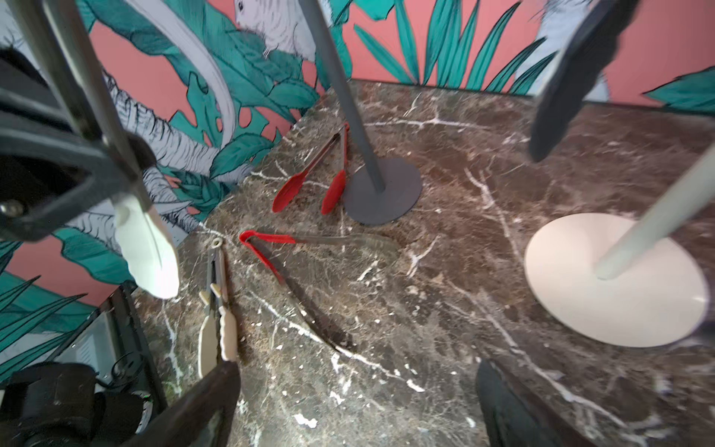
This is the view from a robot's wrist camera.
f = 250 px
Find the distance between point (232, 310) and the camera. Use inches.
Around 16.4 inches.
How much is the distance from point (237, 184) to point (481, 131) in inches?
Around 22.9 inches.
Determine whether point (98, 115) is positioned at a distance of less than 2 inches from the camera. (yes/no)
No.
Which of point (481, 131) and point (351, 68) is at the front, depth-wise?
Point (481, 131).
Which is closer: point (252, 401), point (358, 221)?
Point (252, 401).
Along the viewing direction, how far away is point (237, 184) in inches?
Around 26.2 inches.
